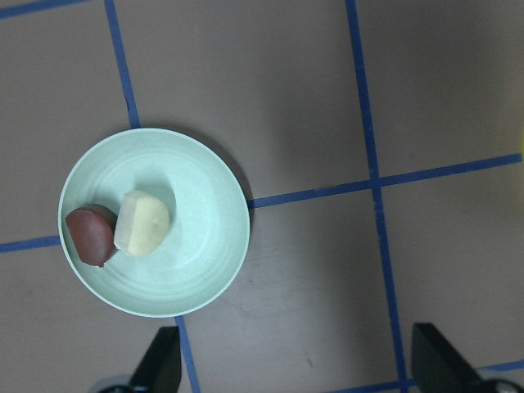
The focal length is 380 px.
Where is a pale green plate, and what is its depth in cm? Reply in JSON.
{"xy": [197, 261], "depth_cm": 42.5}
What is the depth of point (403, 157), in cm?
40.8
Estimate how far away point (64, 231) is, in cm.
40.1
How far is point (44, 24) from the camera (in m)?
0.393
